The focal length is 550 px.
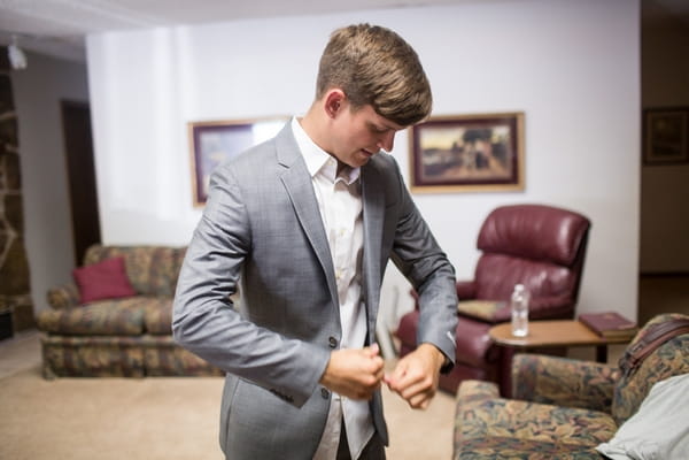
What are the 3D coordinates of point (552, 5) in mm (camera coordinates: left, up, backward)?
(-1504, 1620, -3945)

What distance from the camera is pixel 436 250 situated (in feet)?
3.85

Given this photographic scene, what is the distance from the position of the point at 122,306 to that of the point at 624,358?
3.17 metres

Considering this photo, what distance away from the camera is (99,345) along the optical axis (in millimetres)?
3752

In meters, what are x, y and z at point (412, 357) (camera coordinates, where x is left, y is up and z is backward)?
(-0.12, -0.22, -0.95)

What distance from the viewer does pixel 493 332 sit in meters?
2.83

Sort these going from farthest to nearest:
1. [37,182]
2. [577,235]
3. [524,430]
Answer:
[37,182], [577,235], [524,430]

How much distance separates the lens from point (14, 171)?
4863 mm

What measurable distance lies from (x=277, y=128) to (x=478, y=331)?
2263mm

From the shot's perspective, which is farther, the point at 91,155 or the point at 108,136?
the point at 91,155

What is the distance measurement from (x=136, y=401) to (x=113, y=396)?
206 mm

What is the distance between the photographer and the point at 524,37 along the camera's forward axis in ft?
13.1

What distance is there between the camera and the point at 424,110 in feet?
3.12

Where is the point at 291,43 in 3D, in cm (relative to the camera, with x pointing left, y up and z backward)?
(41, 145, -424)

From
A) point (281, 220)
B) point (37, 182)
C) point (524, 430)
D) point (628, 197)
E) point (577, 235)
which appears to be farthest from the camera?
point (37, 182)

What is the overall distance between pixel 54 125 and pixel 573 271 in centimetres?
489

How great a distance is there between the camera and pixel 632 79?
13.0 ft

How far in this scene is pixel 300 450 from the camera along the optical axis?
1.02 meters

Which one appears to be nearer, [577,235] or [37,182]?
[577,235]

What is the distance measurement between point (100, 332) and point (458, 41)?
3287mm

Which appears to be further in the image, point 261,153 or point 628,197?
point 628,197

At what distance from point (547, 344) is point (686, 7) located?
3.70 meters

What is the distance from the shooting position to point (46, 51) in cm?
505
